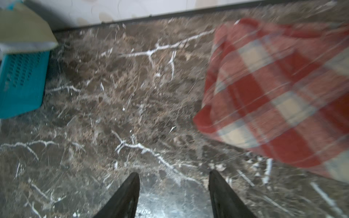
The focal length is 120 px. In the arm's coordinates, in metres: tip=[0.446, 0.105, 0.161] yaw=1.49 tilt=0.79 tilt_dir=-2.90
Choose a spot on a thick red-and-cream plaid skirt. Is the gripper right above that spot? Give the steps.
Thick red-and-cream plaid skirt: at (273, 85)
Going straight down, the gripper lands at: (197, 158)
Error right in the picture ≈ 0.128 m
Error up in the picture ≈ 0.105 m
Picture right, in the arm's axes = (cos(yaw), sin(yaw)) = (cos(1.49), sin(1.49)) = (0.081, 0.997)
Picture up, in the arm's axes = (-sin(yaw), cos(yaw)) = (-0.997, 0.081)
Move = error right × picture right + error up × picture up = 0.128 × (0.081, 0.997) + 0.105 × (-0.997, 0.081) = (-0.094, 0.136) m
Goal = tip + move = (0.446, 0.105) + (-0.094, 0.136) = (0.352, 0.241) m
Length of the move = √((-0.094)² + 0.136²) = 0.165 m
Lined up (within 0.02 m)? 0.165 ≥ 0.02, so no
